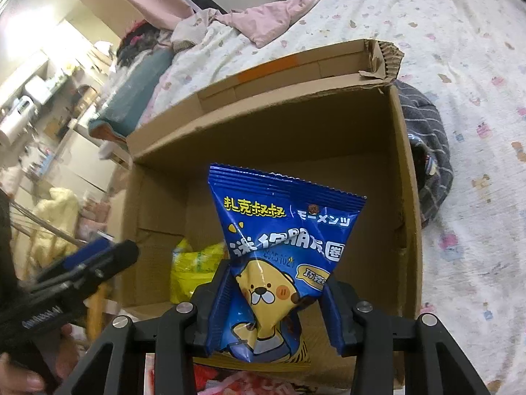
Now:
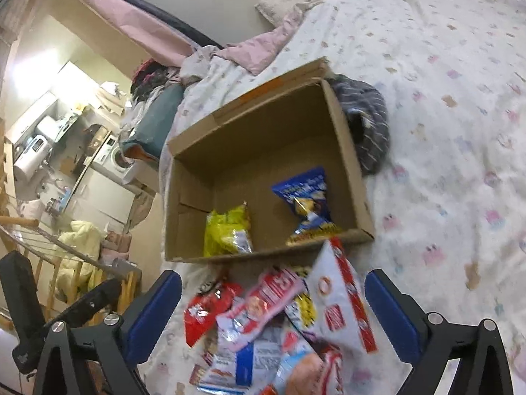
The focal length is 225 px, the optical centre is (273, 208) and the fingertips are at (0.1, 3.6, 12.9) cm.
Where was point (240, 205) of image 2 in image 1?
[219, 243]
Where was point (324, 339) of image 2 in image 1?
out of view
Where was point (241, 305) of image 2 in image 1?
[217, 392]
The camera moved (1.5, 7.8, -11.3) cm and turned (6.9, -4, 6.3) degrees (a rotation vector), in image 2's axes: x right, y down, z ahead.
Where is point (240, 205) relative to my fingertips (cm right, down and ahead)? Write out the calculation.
Match in image 1: (219, 243)
Lens distortion: small
Corrected for the turn = (219, 243) rotated by (-6.9, 4, -6.3) degrees = (240, 276)
Parallax in y = 276 − 205 = 71 px
Pixels from centre = 276 − 208 = 68 px
Depth = (focal length × move down − pixels from centre × move ahead) / parallax = (225 × 7.8 − 68 × (-11.3)) / 71 = (1755 − (-768.4)) / 71 = 2523.4 / 71 = 35.5 cm
Right of the camera = (x − centre x) × depth / focal length = (240 − 273) × 35.5 / 225 = -5.2 cm
Down from the camera = (y − centre y) × depth / focal length = (205 − 208) × 35.5 / 225 = -0.5 cm
Offset = (right, down, depth) − fingertips = (-5.2, -0.5, 35.5) − (0.1, 3.6, 12.9) = (-5.3, -4.1, 22.6) cm
Would the fingertips close on that exact spot? no
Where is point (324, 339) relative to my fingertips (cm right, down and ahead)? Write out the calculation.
Match in image 1: out of view, so can't triangulate
Depth ≈ 16.1 cm
Right of the camera ≈ 4.3 cm
Down from the camera ≈ 10.9 cm
Offset = (right, down, depth) − fingertips = (4.3, 10.9, 16.1) − (0.1, 3.6, 12.9) = (4.2, 7.3, 3.2) cm
Would the fingertips close on that exact spot? no
